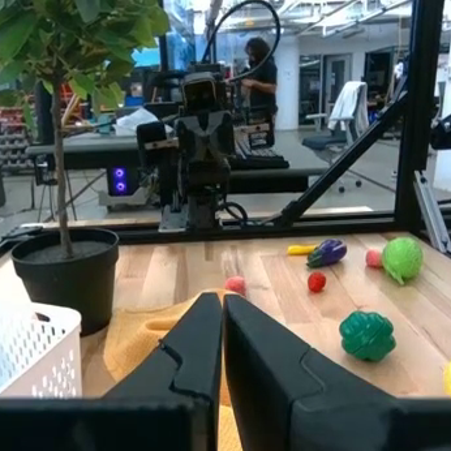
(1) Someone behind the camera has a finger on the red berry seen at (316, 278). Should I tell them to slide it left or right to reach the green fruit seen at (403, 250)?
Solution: right
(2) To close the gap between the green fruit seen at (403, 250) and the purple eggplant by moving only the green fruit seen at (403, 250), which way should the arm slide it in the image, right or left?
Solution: left
